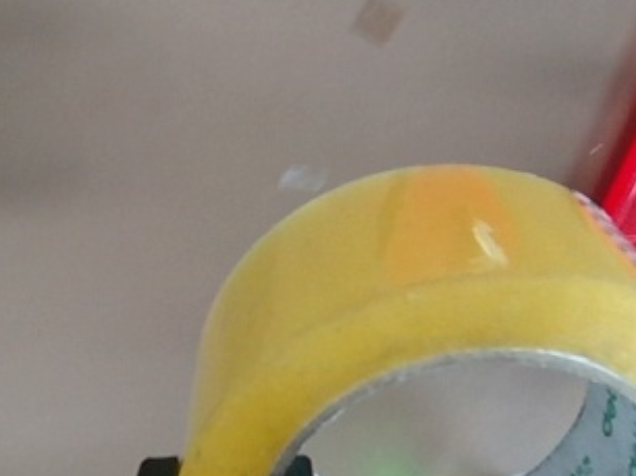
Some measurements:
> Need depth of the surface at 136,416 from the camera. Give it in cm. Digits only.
58.0
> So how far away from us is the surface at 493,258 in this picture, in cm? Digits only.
13.2
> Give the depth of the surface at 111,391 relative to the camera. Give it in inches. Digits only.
21.8
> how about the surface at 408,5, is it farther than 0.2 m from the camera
yep
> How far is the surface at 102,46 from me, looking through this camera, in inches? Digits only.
16.3
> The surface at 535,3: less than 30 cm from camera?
nope
